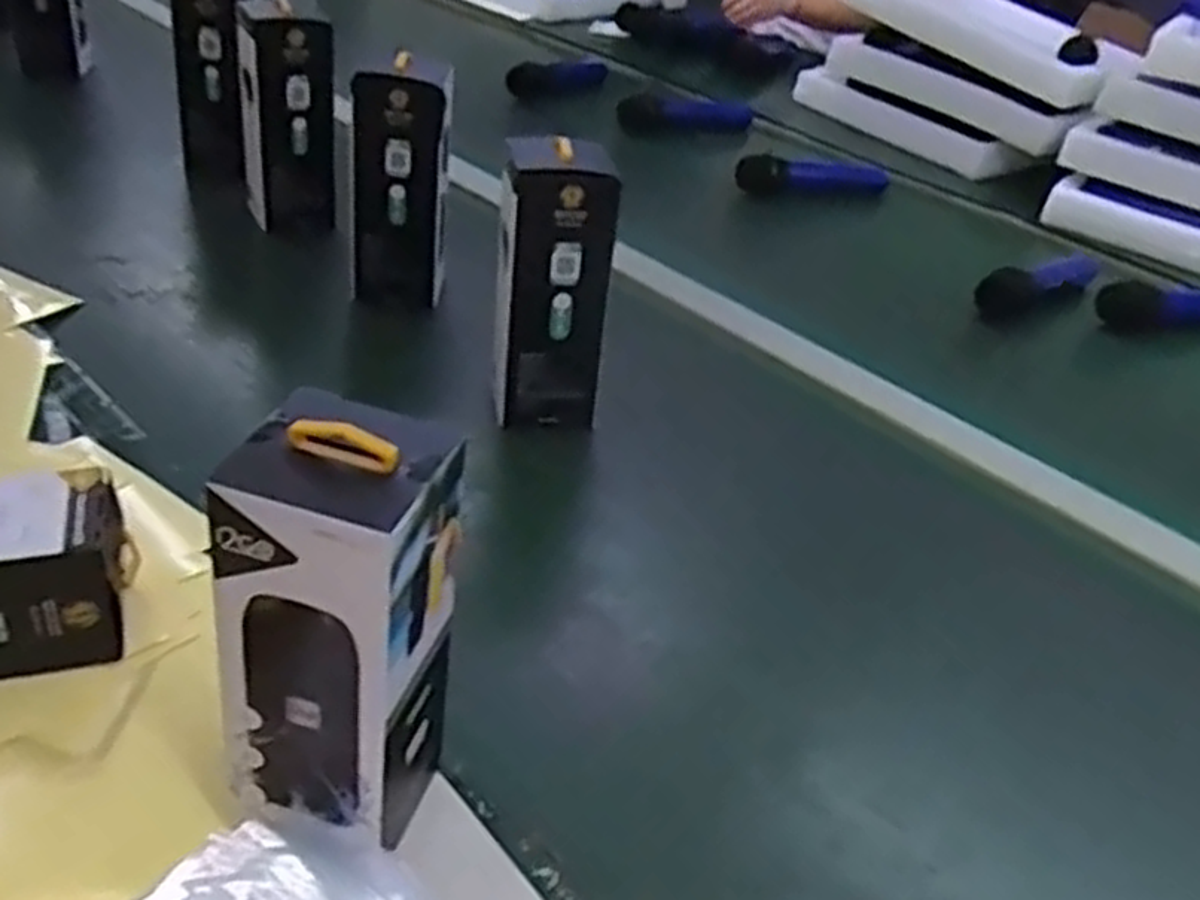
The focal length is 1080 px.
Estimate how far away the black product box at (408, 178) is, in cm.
93.6
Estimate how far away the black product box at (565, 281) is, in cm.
80.9
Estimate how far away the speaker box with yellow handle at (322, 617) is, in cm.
45.7
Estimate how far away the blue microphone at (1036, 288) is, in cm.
116.1
